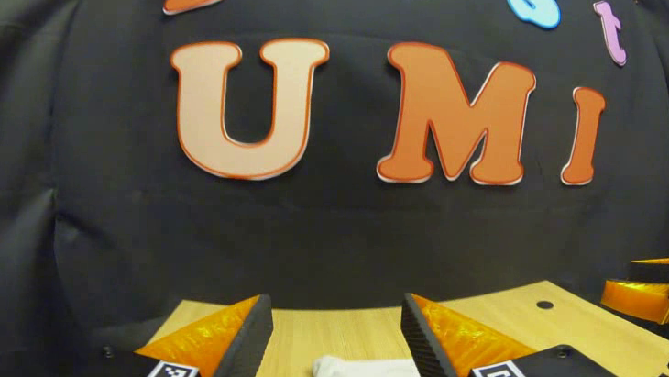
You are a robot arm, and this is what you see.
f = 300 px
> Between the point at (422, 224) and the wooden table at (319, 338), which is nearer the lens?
the wooden table at (319, 338)
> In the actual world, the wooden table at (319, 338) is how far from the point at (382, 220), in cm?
~28.6 cm
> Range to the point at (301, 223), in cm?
~55.9 cm
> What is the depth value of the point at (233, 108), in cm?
~49.0 cm
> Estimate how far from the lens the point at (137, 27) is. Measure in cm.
~43.9 cm
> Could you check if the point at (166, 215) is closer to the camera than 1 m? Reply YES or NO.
YES
